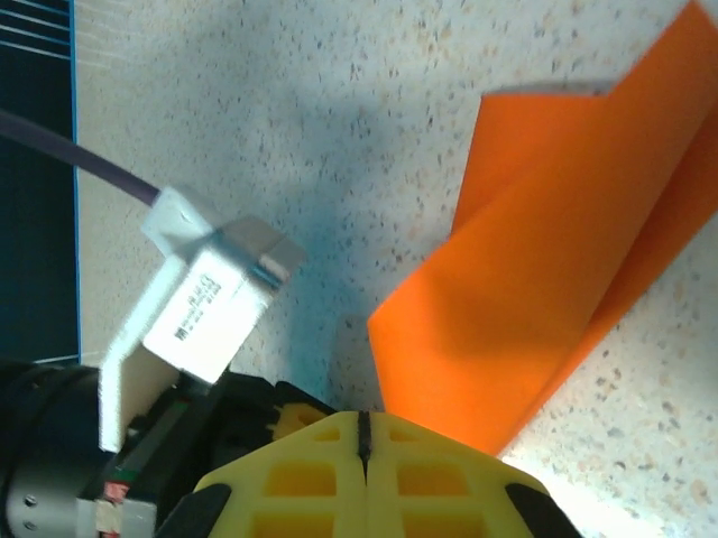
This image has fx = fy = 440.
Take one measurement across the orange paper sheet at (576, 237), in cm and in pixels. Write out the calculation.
Real span: about 6.5 cm
Opposite edges: (472, 144), (640, 294)
Apparent span = sqrt((640 - 472)^2 + (294 - 144)^2) = 225 px
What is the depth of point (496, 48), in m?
0.13
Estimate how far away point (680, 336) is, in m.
0.10
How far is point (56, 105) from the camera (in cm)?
59.9
